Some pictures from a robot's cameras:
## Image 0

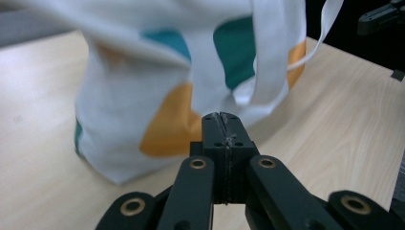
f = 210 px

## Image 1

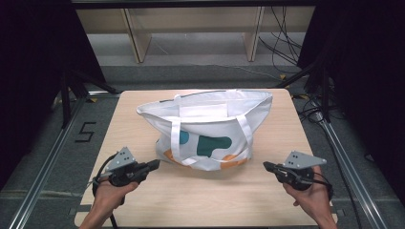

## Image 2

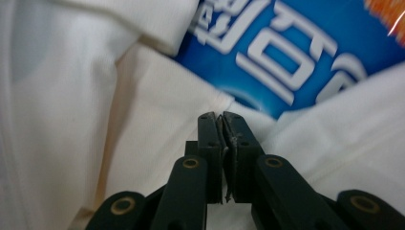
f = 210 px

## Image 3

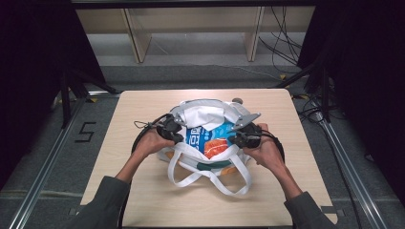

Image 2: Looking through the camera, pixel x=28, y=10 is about 4 in away.
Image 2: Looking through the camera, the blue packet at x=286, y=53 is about 4 in away.
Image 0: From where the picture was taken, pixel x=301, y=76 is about 16 in away.
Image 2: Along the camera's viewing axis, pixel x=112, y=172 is 4 in out.
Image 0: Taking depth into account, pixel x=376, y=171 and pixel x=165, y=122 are 11 in apart.
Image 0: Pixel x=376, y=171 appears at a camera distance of 10 in.
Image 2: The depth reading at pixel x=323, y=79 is 4 in.
